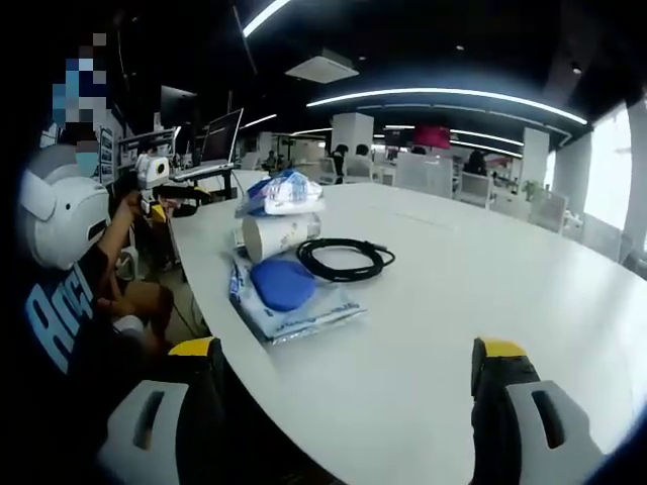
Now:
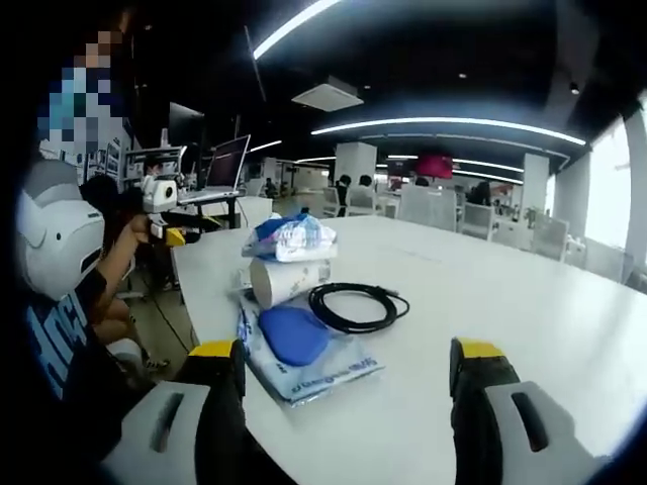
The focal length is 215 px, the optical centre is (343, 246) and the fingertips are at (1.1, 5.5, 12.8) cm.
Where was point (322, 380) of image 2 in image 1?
[305, 320]
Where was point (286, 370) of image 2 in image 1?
[273, 314]
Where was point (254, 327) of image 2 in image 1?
[245, 280]
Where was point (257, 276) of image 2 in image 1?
[249, 233]
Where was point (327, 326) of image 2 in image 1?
[314, 276]
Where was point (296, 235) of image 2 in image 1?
[284, 189]
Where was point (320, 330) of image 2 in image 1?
[308, 279]
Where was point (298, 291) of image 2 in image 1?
[288, 245]
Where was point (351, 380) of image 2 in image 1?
[333, 321]
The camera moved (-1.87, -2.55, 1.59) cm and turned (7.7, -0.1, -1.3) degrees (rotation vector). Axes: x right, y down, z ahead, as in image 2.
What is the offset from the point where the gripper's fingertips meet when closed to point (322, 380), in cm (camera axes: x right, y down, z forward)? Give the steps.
Same point in image 1: (305, 320)
Lens distortion: too large to triangulate
Depth ≈ 16.4 cm
Right of the camera ≈ -1.9 cm
Down from the camera ≈ 12.0 cm
Offset = (right, down, depth) − fingertips = (-1.9, 12.0, 16.4) − (1.1, 5.5, 12.8) = (-3.0, 6.5, 3.6) cm
If I closed now, would that point be between the fingertips? no
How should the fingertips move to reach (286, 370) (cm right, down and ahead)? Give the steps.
Same point in image 1: (273, 314)
Lens distortion: too large to triangulate
Depth ≈ 18.1 cm
Right of the camera ≈ -5.6 cm
Down from the camera ≈ 12.3 cm
Offset = (right, down, depth) − fingertips = (-5.6, 12.3, 18.1) − (1.1, 5.5, 12.8) = (-6.7, 6.8, 5.3) cm
If I closed now, would that point be between the fingertips? no
